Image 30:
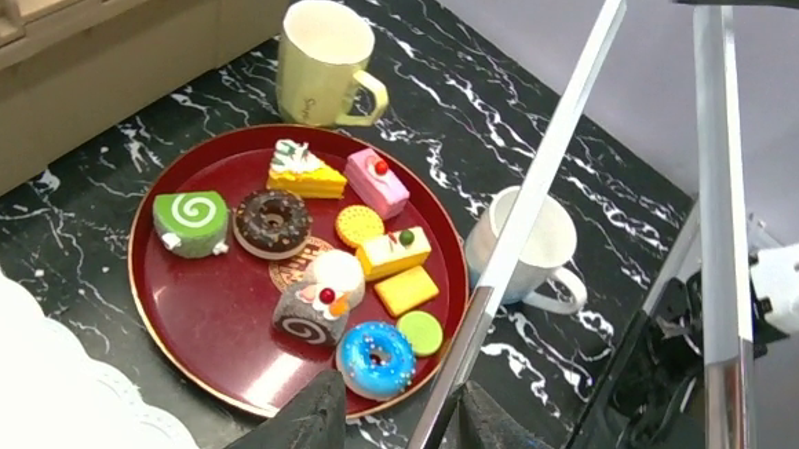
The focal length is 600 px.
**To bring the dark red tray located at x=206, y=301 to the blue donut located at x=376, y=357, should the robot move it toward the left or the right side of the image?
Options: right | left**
right

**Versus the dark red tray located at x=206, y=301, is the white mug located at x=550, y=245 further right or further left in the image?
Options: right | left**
right

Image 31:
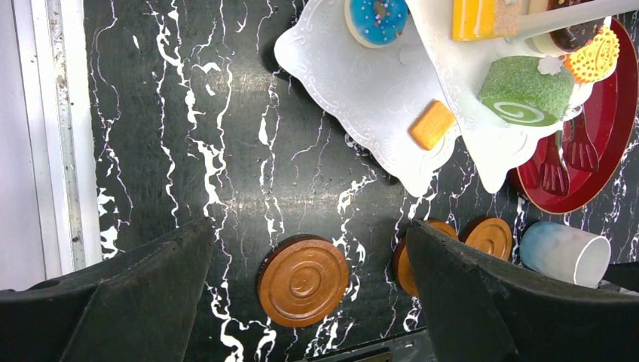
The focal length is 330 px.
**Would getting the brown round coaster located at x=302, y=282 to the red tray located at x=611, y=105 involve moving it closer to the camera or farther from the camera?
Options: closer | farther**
farther

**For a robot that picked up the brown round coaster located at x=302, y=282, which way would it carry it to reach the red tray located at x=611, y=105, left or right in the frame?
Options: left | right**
right

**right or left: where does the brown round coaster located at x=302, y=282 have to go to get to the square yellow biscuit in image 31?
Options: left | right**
right

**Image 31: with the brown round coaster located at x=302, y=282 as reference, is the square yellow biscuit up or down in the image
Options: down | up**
up

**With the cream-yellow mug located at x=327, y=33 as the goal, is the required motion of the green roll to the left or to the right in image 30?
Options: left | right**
right

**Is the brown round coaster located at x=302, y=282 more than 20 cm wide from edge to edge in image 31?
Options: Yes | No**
No

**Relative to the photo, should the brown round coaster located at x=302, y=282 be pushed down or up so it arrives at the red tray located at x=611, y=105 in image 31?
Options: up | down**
up

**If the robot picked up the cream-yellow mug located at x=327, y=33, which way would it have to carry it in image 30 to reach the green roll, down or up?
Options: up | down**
down

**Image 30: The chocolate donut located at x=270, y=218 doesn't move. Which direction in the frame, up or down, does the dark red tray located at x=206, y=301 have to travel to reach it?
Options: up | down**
up

